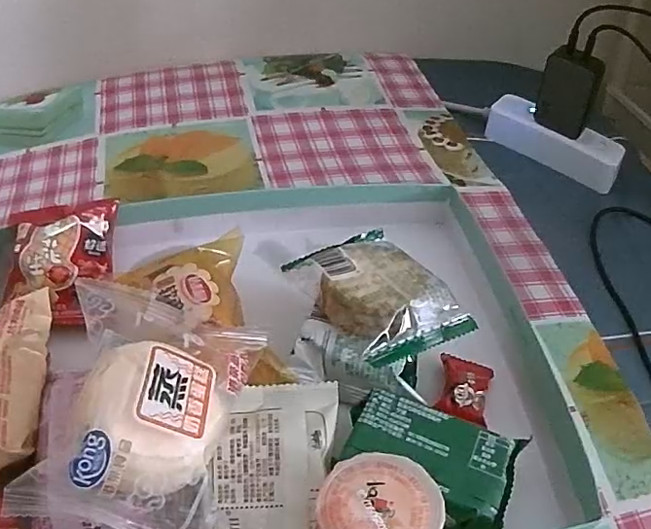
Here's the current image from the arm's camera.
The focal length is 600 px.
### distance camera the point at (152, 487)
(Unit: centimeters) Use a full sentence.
The point at (152, 487) has a depth from the camera of 18 cm.

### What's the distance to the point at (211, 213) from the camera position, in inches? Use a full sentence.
From the viewpoint of this photo, the point at (211, 213) is 14 in away.

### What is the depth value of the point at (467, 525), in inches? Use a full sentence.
The range from the camera to the point at (467, 525) is 9 in.

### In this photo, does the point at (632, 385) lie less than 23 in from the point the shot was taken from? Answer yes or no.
yes

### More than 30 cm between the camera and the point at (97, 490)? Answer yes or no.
no

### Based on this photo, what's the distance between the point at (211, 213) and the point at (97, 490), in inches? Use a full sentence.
The point at (211, 213) and the point at (97, 490) are 9 in apart.

